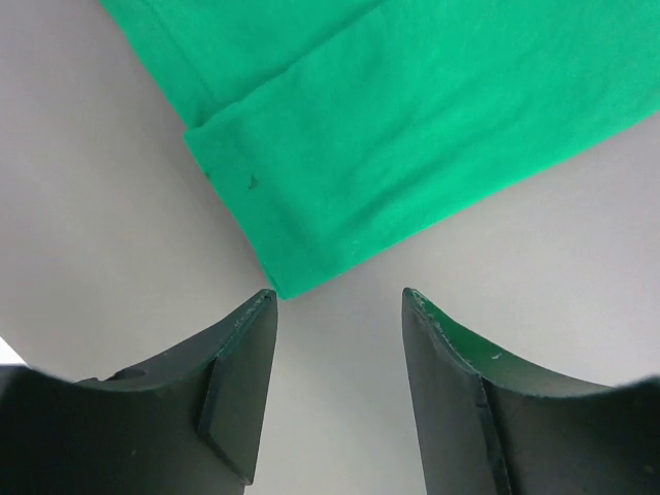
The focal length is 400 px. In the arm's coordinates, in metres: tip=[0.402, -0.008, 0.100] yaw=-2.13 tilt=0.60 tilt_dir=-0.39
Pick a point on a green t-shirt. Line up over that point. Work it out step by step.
Green t-shirt: at (349, 123)
Going straight down, the gripper lands at: (355, 245)
Error right in the image ≈ -0.003 m
Error up in the image ≈ 0.064 m
Image right, in the arm's axes = (cos(yaw), sin(yaw)) = (cos(-2.13), sin(-2.13)) = (-0.531, -0.848)
Image up, in the arm's axes = (-sin(yaw), cos(yaw)) = (0.848, -0.531)
Move = error right × image right + error up × image up = -0.003 × (-0.531, -0.848) + 0.064 × (0.848, -0.531) = (0.056, -0.031) m
Target = tip + move = (0.402, -0.008) + (0.056, -0.031) = (0.458, -0.039) m
Length of the move = √(0.056² + (-0.031)²) = 0.064 m
Lined up before moving (within 0.02 m)? 0.064 ≥ 0.02, so no
